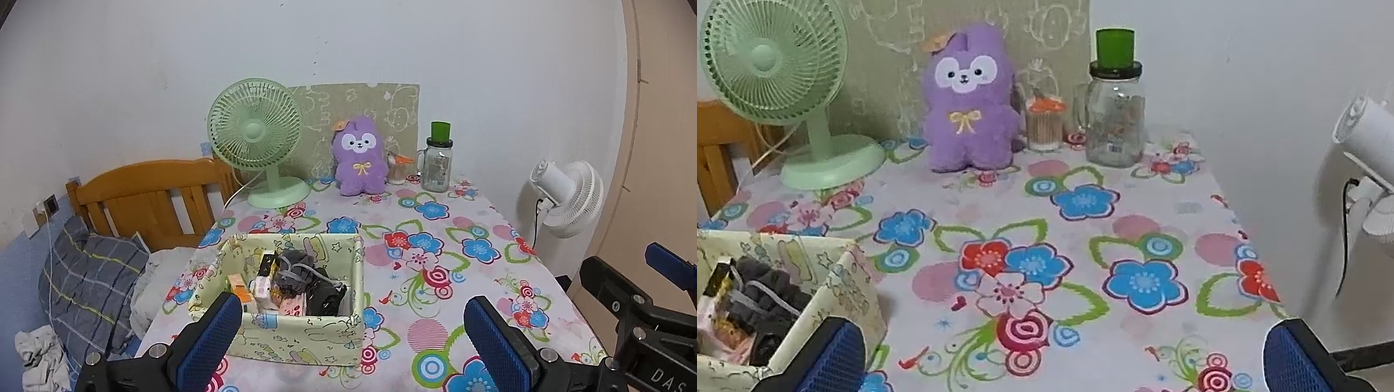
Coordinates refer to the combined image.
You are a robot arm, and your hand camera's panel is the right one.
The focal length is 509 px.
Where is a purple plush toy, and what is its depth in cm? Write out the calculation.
Position in the image: (971, 102)
Endpoints: (925, 99), (1011, 95)
Span in pixels = sqrt((1011 - 925)^2 + (99 - 95)^2) = 86 px
Actual span: about 12.4 cm
Distance = focal length * actual span / span in pixels = 509 * 12.4 / 86 = 73.4 cm
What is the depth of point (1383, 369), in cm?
116.8
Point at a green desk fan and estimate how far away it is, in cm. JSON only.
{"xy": [779, 77], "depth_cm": 56.2}
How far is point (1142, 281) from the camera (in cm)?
47.8
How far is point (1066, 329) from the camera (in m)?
0.420
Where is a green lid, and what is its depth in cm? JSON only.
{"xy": [1115, 49], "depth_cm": 64.7}
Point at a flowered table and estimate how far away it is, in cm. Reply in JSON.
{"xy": [1066, 276], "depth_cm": 49.0}
